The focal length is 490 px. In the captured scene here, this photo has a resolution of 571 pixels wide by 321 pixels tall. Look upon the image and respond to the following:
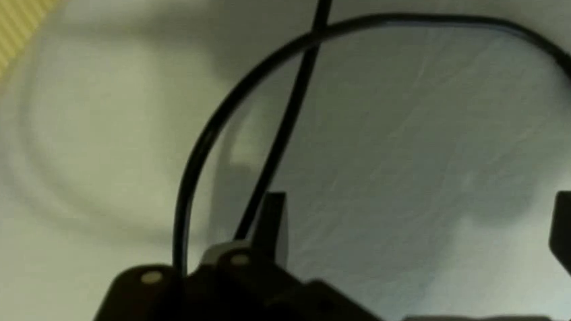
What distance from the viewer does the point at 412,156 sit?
223 mm

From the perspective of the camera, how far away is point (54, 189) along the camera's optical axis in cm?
22.8

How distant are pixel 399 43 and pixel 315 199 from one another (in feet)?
0.259

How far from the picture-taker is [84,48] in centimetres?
21.7

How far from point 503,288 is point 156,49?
215 millimetres

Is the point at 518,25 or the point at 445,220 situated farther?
the point at 445,220

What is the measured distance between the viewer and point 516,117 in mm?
223

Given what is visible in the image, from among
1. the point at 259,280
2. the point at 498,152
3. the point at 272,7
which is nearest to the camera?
the point at 259,280

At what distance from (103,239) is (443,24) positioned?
0.177 m

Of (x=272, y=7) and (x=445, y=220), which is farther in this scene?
(x=445, y=220)

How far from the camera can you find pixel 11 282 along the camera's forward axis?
239mm

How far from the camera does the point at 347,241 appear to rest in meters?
0.238

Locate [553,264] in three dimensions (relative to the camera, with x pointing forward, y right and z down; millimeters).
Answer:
(262, 148, 57)

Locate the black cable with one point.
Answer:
[394, 19]

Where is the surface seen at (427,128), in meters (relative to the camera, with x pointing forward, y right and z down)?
(0.219, 0.064, -0.015)

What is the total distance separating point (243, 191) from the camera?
8.86 inches

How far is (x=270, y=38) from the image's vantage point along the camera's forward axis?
20.5cm
